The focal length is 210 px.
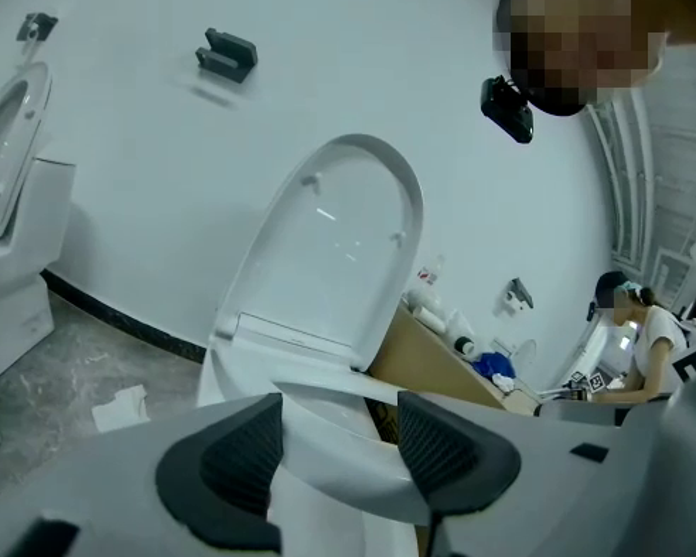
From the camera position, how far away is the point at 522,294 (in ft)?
3.565

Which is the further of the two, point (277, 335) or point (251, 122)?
point (251, 122)

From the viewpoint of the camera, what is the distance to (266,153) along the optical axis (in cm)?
58.6

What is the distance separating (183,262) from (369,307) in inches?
24.98

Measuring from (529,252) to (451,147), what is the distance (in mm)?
822

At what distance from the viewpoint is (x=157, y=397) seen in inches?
20.37

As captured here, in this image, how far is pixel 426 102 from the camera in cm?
65.1

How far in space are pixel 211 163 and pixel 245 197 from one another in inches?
6.10

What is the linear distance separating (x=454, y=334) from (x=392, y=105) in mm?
770

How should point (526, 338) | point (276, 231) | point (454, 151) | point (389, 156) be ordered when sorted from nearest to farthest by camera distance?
point (276, 231) < point (389, 156) < point (454, 151) < point (526, 338)

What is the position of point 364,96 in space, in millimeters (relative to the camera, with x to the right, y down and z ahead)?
(60, -609, 598)

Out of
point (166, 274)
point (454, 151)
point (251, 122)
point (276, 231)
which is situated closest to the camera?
point (276, 231)

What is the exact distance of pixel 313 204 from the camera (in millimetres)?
439

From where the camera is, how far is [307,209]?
0.437 metres

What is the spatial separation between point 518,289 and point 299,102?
1388 millimetres

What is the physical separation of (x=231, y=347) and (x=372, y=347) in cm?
33.9

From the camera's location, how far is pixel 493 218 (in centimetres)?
90.1

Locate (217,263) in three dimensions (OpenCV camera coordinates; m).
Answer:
(-0.440, -0.053, 0.651)

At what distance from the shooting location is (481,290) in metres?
1.035

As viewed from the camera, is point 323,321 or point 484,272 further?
point 484,272

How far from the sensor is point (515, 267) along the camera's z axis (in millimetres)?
1064

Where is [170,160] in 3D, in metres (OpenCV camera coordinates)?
(-0.550, -0.380, 0.503)
